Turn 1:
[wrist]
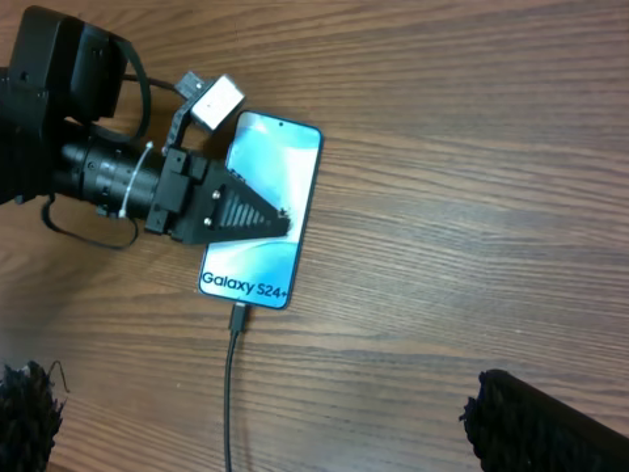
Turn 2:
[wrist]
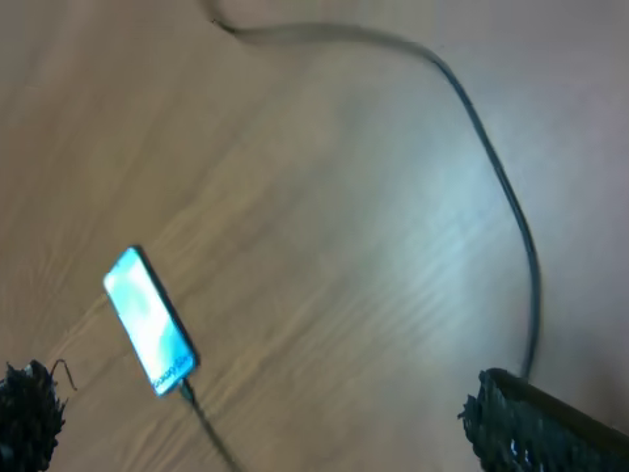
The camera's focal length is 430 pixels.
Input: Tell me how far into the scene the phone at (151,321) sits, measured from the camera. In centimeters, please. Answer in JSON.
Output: {"value_cm": 45.7}
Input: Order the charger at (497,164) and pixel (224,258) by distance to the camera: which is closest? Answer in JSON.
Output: {"value": "charger at (497,164)"}
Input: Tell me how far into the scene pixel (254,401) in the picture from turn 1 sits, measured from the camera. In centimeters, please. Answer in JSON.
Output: {"value_cm": 34.9}
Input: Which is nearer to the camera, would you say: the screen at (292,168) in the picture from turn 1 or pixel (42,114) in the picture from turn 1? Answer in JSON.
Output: {"value": "pixel (42,114) in the picture from turn 1"}
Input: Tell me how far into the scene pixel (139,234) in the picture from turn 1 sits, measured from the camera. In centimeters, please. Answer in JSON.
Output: {"value_cm": 39.6}
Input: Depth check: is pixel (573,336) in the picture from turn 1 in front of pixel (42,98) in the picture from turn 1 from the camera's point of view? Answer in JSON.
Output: {"value": false}
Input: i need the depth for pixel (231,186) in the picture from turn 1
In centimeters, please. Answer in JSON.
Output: {"value_cm": 31.7}
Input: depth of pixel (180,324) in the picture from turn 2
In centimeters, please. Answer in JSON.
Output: {"value_cm": 44.2}
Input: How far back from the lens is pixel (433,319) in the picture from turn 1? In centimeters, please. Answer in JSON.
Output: {"value_cm": 33.4}
